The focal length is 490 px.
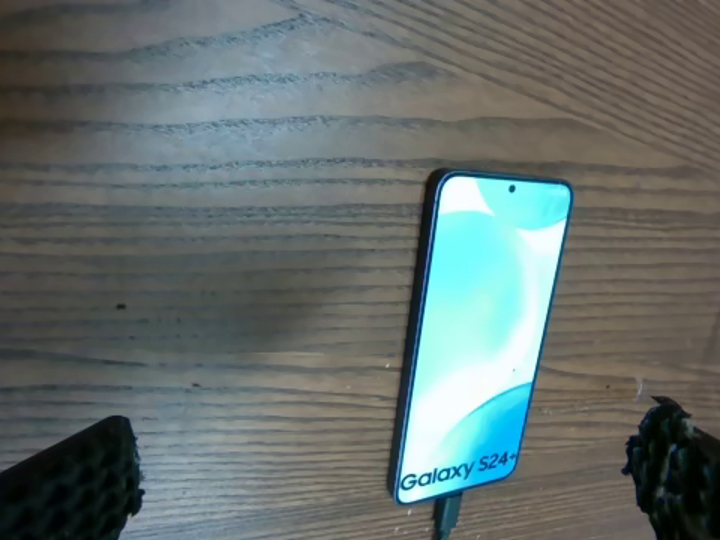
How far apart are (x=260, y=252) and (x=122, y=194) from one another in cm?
4.8

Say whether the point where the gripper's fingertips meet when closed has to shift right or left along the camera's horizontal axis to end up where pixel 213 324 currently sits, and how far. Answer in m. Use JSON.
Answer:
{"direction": "left", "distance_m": 0.054}

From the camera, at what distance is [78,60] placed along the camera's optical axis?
0.14m

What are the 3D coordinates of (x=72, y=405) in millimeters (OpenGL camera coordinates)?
(-95, -45, -162)

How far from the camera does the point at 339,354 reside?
201 mm

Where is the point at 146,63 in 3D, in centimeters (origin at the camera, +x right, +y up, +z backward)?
(-6.3, 6.1, -14.5)

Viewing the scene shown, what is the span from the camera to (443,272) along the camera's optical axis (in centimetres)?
20.0

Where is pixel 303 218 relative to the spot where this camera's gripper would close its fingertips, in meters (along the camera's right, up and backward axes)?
(-0.022, 0.053, -0.083)

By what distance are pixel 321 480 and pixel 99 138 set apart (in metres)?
0.16

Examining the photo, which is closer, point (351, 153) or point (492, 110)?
point (351, 153)

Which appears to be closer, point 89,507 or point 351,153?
point 89,507

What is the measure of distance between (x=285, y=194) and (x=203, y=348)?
63mm

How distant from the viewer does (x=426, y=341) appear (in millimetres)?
207

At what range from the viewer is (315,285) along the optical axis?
18.8 centimetres

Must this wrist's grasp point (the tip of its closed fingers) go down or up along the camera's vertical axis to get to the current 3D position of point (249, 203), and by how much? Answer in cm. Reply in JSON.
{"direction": "up", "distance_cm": 5.7}

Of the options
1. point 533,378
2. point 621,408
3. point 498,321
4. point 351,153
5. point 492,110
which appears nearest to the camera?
point 351,153

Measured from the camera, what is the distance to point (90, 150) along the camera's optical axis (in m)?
0.14

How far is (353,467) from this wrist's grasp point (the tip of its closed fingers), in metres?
0.14

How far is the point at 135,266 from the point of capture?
0.16m

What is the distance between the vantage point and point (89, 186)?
148mm

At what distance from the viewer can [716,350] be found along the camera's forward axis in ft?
1.09

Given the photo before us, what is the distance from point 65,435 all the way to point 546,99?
0.23 metres

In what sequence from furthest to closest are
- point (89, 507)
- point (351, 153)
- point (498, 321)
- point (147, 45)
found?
1. point (498, 321)
2. point (351, 153)
3. point (147, 45)
4. point (89, 507)

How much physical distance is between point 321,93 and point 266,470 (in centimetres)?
14.9

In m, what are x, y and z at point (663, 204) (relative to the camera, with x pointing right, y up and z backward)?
(0.168, 0.036, -0.264)

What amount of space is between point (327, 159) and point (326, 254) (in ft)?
0.12

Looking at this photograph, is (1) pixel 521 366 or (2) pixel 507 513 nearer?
(1) pixel 521 366
